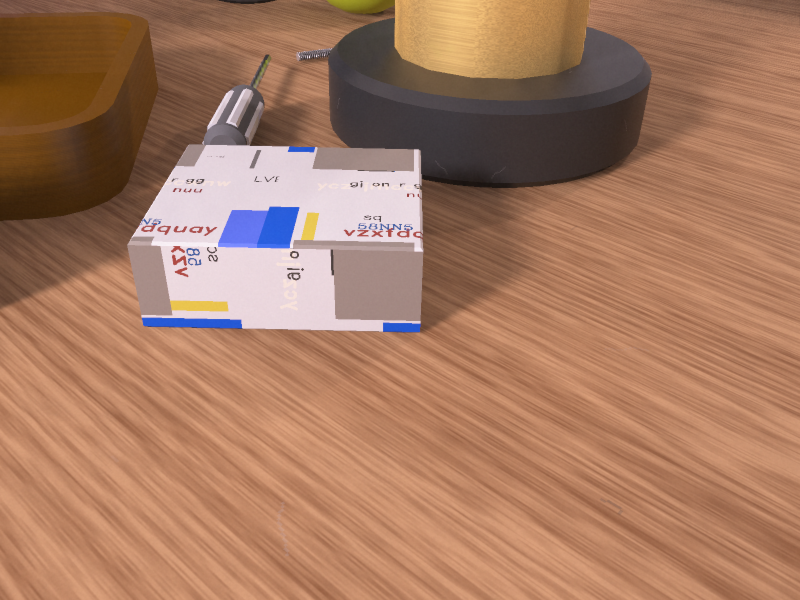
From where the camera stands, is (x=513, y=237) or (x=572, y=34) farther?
(x=572, y=34)

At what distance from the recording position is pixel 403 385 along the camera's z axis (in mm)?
203

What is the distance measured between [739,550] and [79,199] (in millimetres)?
236

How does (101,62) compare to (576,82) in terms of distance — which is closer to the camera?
(576,82)

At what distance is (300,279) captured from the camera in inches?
8.34

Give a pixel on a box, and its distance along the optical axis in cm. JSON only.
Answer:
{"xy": [284, 240], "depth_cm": 20.8}

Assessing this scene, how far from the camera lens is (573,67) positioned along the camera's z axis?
0.318 m

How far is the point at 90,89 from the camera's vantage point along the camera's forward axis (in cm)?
38.0

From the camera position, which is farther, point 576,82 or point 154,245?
point 576,82

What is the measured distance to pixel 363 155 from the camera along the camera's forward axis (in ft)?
0.842

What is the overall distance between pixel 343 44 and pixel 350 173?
0.119 metres

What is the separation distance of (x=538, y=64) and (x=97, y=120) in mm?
166

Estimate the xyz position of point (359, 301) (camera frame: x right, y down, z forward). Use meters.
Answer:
(-0.011, 0.000, 0.216)

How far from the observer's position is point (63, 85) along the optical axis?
0.384 meters

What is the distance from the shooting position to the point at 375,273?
210mm

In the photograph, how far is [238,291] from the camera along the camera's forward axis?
21.4cm

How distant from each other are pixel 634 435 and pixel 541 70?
171 mm

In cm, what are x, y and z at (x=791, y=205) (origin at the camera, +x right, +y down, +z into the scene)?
(14.9, -3.6, 29.5)
